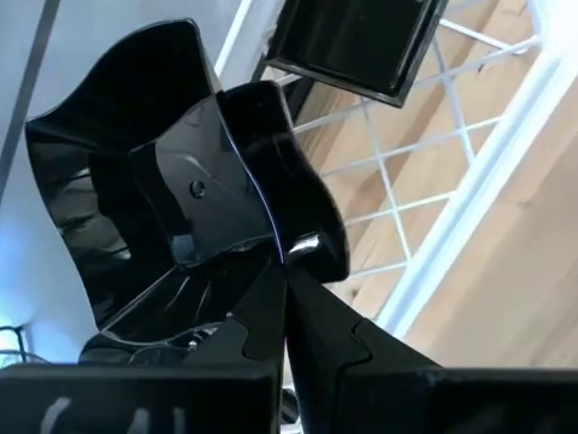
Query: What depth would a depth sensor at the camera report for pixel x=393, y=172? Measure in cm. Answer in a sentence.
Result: As far as I can tell, pixel x=393, y=172 is 31.9cm from the camera.
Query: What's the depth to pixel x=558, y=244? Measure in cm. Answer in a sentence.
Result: Pixel x=558, y=244 is at a depth of 29.3cm.
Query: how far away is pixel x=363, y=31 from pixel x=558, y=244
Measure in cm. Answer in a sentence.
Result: From pixel x=558, y=244 to pixel x=363, y=31 it is 22.7cm.
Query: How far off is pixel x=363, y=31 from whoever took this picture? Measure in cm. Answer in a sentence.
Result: The camera sees pixel x=363, y=31 at a depth of 16.2cm.
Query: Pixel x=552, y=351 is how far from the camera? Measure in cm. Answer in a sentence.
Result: The distance from the camera to pixel x=552, y=351 is 30.0cm.
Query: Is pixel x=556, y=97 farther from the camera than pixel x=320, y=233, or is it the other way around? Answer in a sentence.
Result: Between pixel x=320, y=233 and pixel x=556, y=97, the one that lies farther from the camera is pixel x=556, y=97.
